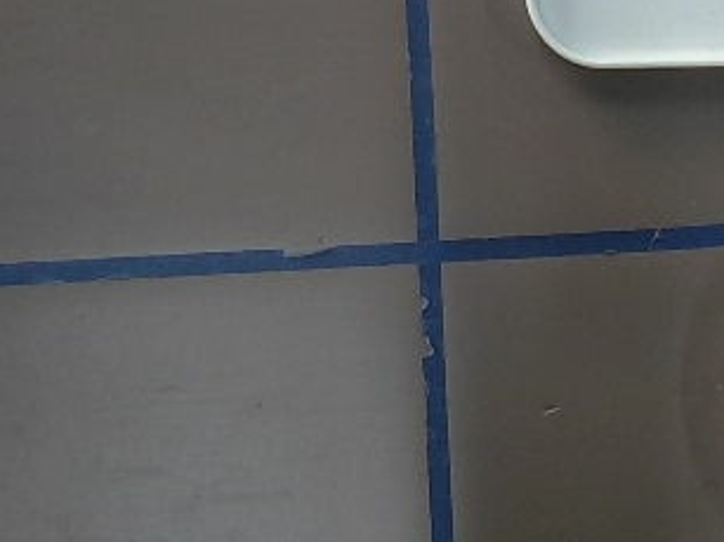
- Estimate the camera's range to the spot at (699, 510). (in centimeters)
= 48.1
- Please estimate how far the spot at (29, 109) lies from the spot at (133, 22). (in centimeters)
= 6.0
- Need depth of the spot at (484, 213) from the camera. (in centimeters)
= 48.5
